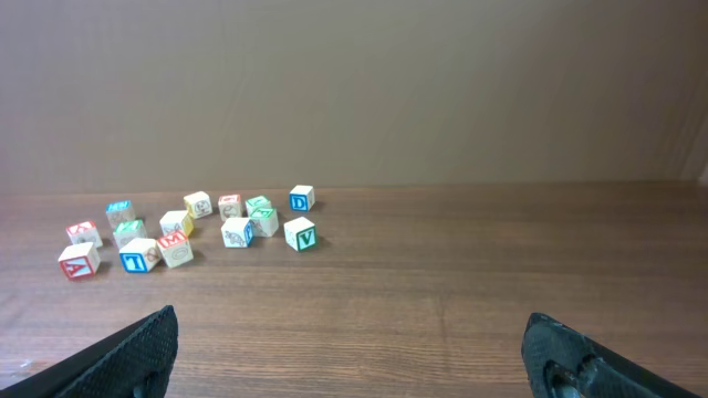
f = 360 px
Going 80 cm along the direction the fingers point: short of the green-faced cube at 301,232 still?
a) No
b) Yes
a) No
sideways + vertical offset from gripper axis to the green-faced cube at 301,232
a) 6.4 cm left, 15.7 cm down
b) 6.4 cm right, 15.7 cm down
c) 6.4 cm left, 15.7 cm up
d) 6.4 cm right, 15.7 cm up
a) 6.4 cm left, 15.7 cm down
